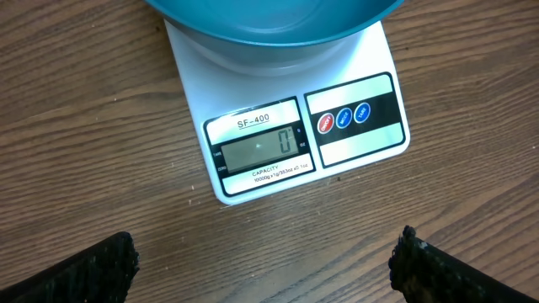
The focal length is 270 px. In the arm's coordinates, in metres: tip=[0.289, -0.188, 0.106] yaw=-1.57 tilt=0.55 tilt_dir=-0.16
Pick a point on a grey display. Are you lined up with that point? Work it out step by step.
Grey display: at (272, 146)
Spot straight below the gripper: (254, 208)
Offset right in the picture ≈ 0.011 m
Offset up in the picture ≈ 0.046 m
Picture right, in the arm's axes = (cos(yaw), sin(yaw)) = (cos(-1.57), sin(-1.57)) = (0.001, -1.000)
Picture up, in the arm's axes = (-sin(yaw), cos(yaw)) = (1.000, 0.001)
Move = offset right * picture right + offset up * picture up = 0.011 * (0.001, -1.000) + 0.046 * (1.000, 0.001) = (0.046, -0.011) m
Target = tip + move = (0.289, -0.188) + (0.046, -0.011) = (0.335, -0.199) m
Length of the move = sqrt(0.046^2 + (-0.011)^2) = 0.047 m
Lined up (within 0.02 m)? 0.047 >= 0.02, so no
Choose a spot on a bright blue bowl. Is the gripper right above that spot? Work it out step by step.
Bright blue bowl: at (281, 23)
Spot straight below the gripper: (254, 208)
Offset right in the picture ≈ 0.015 m
Offset up in the picture ≈ 0.132 m
Picture right, in the arm's axes = (cos(yaw), sin(yaw)) = (cos(-1.57), sin(-1.57)) = (0.001, -1.000)
Picture up, in the arm's axes = (-sin(yaw), cos(yaw)) = (1.000, 0.001)
Move = offset right * picture right + offset up * picture up = 0.015 * (0.001, -1.000) + 0.132 * (1.000, 0.001) = (0.132, -0.015) m
Target = tip + move = (0.289, -0.188) + (0.132, -0.015) = (0.421, -0.203) m
Length of the move = sqrt(0.132^2 + (-0.015)^2) = 0.133 m
Lined up (within 0.02 m)? 0.133 >= 0.02, so no
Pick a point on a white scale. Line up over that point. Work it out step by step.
White scale: at (292, 127)
Spot straight below the gripper: (254, 208)
Offset right in the picture ≈ 0.025 m
Offset up in the picture ≈ 0.060 m
Picture right, in the arm's axes = (cos(yaw), sin(yaw)) = (cos(-1.57), sin(-1.57)) = (0.001, -1.000)
Picture up, in the arm's axes = (-sin(yaw), cos(yaw)) = (1.000, 0.001)
Move = offset right * picture right + offset up * picture up = 0.025 * (0.001, -1.000) + 0.060 * (1.000, 0.001) = (0.060, -0.025) m
Target = tip + move = (0.289, -0.188) + (0.060, -0.025) = (0.349, -0.213) m
Length of the move = sqrt(0.060^2 + (-0.025)^2) = 0.065 m
Already lined up (within 0.02 m)? 0.065 >= 0.02, so no
